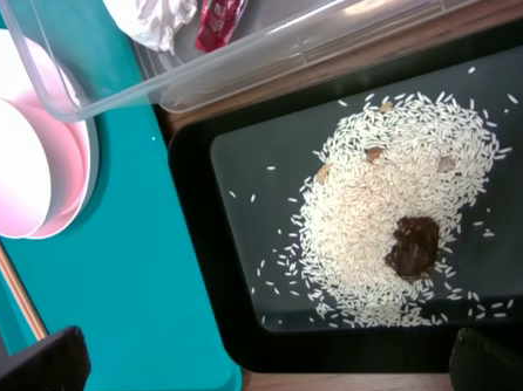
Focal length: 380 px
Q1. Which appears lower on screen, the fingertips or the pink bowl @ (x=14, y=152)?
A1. The fingertips.

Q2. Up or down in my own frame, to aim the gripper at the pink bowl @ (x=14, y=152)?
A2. Down.

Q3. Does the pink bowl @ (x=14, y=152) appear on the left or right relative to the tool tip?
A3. Left.

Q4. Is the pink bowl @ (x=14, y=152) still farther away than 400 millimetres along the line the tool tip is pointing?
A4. Nope.

